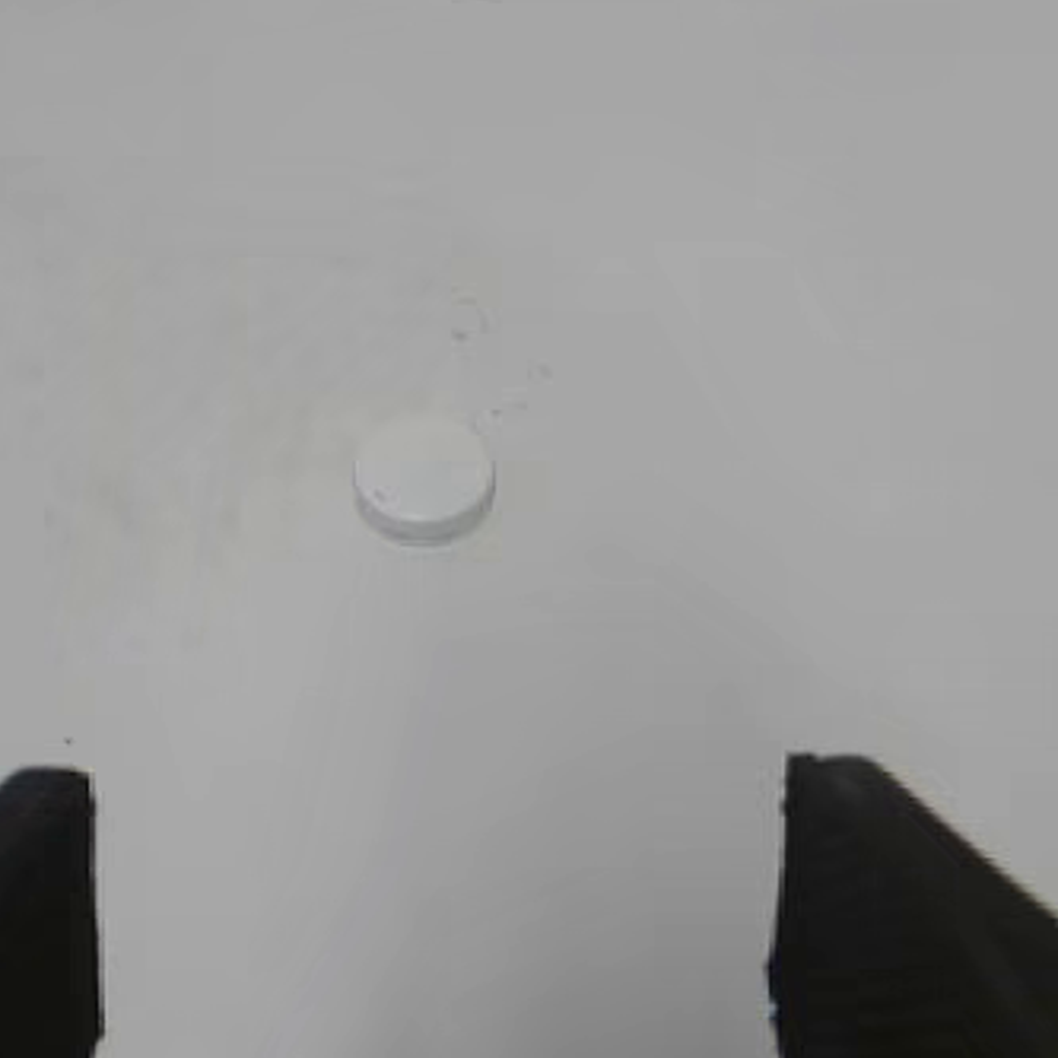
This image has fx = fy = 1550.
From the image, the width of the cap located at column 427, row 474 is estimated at 4 cm.
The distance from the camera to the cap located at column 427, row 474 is 44 cm.
